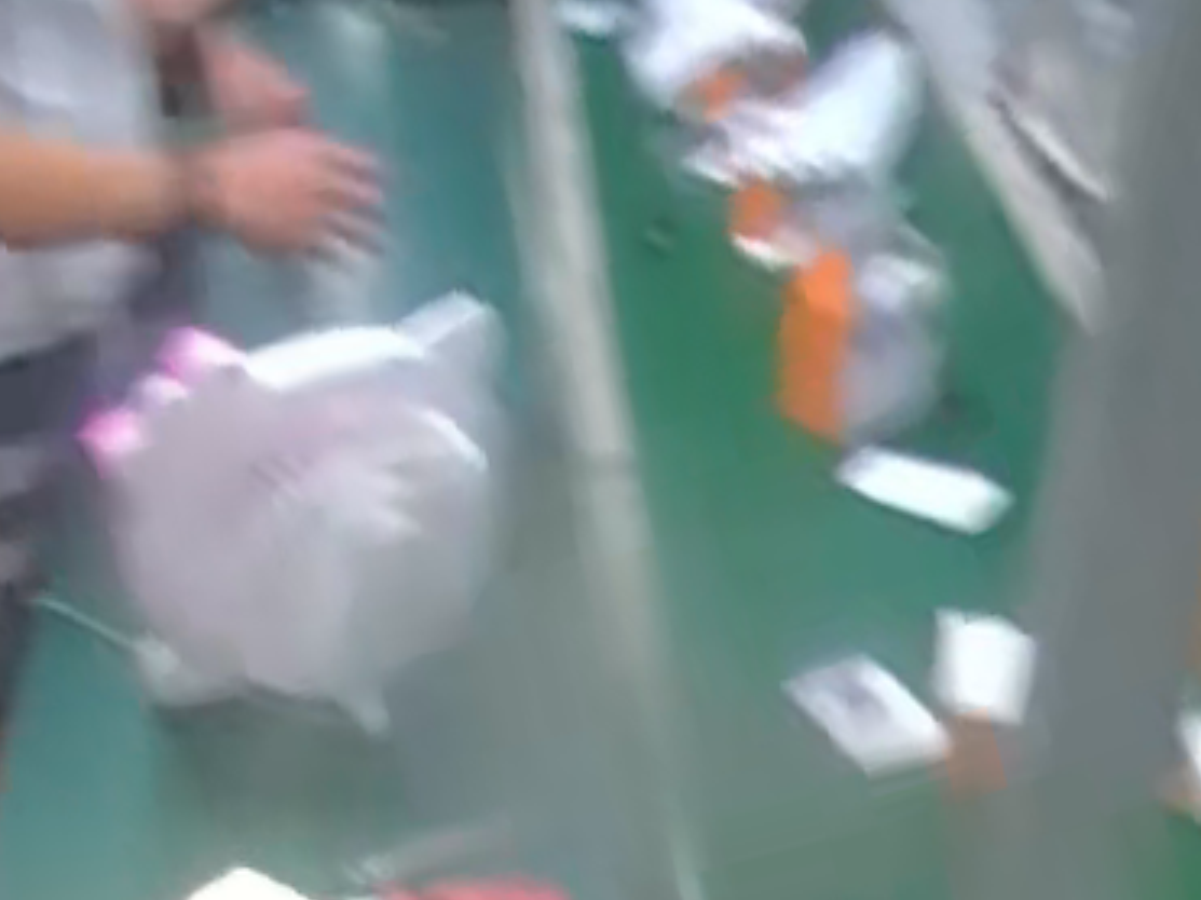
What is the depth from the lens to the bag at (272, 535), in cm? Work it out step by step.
Edges: (363, 326), (363, 727)
Actual span across the view ≈ 26.0 cm
Apparent span = 727 − 326 = 401 px
Focal length ≈ 2020 px
Distance from the camera = focal length × actual span ÷ apparent span = 2020 × 26.0 ÷ 401 = 131.0 cm
